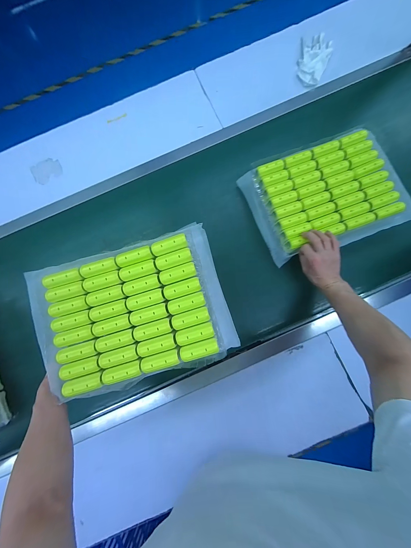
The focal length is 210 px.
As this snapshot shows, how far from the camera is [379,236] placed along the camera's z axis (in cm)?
59.4

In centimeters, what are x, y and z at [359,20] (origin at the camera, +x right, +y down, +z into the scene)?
(50.2, -82.5, 69.3)

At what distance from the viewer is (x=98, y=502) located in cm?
51.7

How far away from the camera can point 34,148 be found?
71.9 cm

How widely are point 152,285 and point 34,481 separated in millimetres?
342

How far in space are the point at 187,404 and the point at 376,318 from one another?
0.523 m

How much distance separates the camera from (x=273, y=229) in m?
0.602

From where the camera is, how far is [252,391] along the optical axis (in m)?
0.604

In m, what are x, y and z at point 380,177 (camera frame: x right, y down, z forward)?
(0.463, -0.255, 0.563)

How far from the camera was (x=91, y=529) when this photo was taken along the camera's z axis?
49.6cm

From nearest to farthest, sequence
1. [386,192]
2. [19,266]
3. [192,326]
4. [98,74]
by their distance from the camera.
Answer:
[192,326]
[386,192]
[19,266]
[98,74]

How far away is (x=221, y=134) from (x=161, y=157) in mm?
209

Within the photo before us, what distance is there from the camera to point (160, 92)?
2.332 feet

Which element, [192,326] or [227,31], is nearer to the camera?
[192,326]

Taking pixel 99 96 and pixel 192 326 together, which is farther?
pixel 99 96

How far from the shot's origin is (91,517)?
1.652ft

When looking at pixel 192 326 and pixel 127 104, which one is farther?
pixel 127 104

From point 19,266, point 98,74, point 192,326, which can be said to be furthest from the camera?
point 98,74

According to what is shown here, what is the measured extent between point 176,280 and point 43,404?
36.4 centimetres

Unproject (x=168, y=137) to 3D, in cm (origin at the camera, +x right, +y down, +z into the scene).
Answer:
(-12.1, -44.5, 69.3)

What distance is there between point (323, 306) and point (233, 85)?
779 mm

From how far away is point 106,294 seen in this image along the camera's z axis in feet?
1.451

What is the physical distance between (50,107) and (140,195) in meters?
1.873
